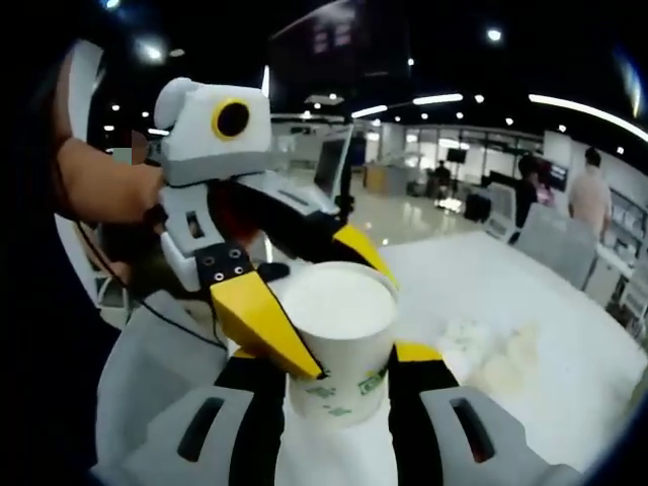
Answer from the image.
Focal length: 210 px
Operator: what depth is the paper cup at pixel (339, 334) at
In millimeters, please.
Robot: 68 mm
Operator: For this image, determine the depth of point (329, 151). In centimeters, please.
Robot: 67.1 cm
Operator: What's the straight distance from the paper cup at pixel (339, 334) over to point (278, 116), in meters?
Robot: 7.106 m
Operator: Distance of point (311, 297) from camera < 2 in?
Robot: no
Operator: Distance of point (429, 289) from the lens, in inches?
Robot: 20.4 in
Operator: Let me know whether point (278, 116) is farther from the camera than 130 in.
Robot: yes
